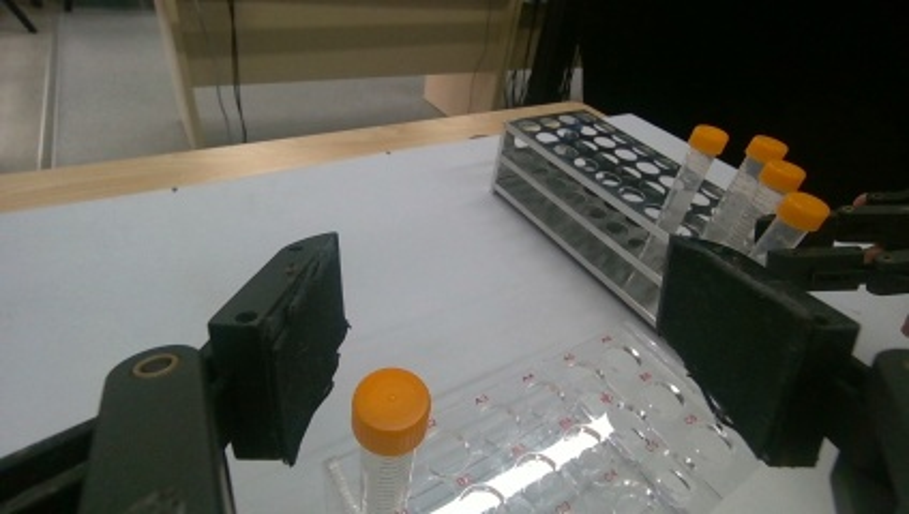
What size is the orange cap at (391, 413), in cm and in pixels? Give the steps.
Physical size ≈ 2.2 cm
Edge pixels: (391, 369), (391, 455)
Size in the image = 455 − 369 = 86 px
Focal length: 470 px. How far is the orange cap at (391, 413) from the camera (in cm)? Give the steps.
Depth = focal length × physical size ÷ size in the image = 470 × 2.2 ÷ 86 = 12.0 cm
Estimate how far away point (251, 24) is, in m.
1.37
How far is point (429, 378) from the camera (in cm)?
27.4
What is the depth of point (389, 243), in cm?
37.0
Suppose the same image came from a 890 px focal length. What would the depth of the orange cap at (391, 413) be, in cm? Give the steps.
Depth = focal length × physical size ÷ size in the image = 890 × 2.2 ÷ 86 = 22.8 cm
